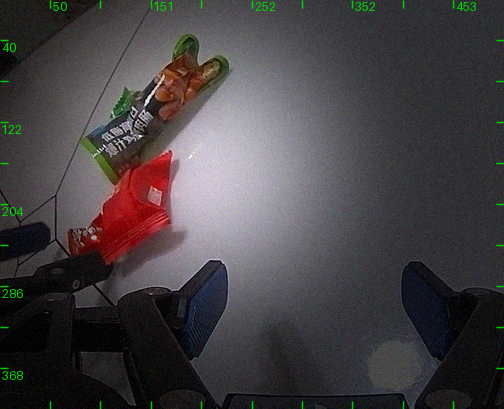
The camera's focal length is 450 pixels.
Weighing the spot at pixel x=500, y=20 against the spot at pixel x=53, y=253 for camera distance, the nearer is the spot at pixel x=500, y=20.
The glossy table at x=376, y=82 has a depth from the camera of 249 mm.
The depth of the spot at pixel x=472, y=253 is 174 mm.
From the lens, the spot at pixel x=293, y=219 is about 226 mm away.
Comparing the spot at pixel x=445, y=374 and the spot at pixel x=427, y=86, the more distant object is the spot at pixel x=427, y=86.
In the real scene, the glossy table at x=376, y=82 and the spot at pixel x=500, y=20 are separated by 90 mm, point to point.
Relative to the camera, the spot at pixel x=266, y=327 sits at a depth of 202 mm.
